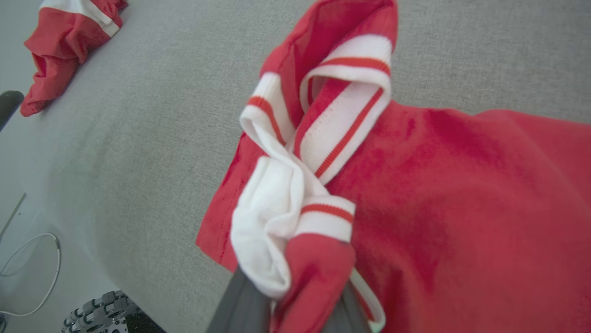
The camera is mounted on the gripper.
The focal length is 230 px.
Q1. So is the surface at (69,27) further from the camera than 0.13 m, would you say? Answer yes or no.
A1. Yes.

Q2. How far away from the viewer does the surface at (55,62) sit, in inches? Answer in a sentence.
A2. The range from the camera to the surface at (55,62) is 12.6 in.

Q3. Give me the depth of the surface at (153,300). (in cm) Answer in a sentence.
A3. Along the camera's viewing axis, the surface at (153,300) is 17.3 cm out.

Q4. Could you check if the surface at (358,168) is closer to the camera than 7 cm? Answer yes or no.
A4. No.

